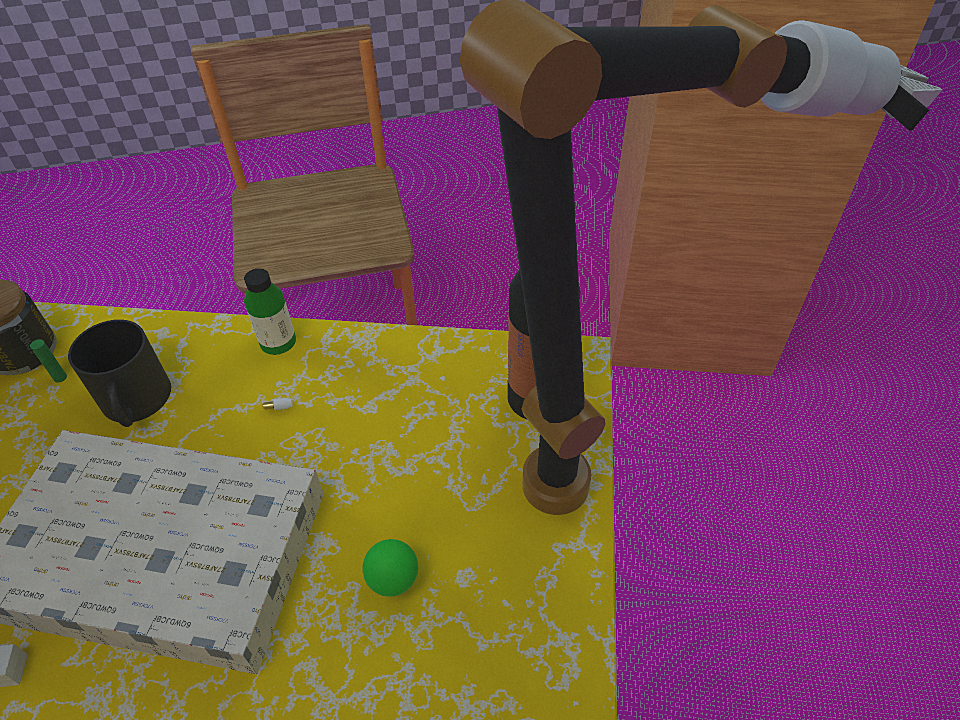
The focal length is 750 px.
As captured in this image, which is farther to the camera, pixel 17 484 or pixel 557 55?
pixel 17 484

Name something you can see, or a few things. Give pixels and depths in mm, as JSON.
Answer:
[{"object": "ball", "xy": [390, 567], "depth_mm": 742}, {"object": "plug", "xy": [278, 404], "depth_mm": 928}]

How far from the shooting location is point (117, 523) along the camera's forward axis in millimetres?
780

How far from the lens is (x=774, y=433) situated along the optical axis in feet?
6.688

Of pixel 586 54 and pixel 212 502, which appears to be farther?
pixel 212 502

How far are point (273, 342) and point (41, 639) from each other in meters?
0.414

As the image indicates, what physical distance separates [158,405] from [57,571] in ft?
0.805

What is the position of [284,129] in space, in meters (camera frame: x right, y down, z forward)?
(-0.504, -0.594, 1.941)

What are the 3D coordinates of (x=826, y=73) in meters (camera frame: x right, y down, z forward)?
(0.283, -0.234, 0.615)

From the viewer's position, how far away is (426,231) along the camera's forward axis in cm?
261.4

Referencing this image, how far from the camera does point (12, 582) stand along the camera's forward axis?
74.0 cm

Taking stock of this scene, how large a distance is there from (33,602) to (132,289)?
1919mm

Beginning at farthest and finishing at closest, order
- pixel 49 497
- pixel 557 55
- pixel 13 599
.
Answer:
pixel 49 497, pixel 13 599, pixel 557 55

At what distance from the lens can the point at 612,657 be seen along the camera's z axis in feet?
2.408

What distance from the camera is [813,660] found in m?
1.648

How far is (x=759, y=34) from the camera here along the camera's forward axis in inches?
22.48

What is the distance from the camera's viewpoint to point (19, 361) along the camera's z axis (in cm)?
96.3

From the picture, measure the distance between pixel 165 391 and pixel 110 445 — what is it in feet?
0.384
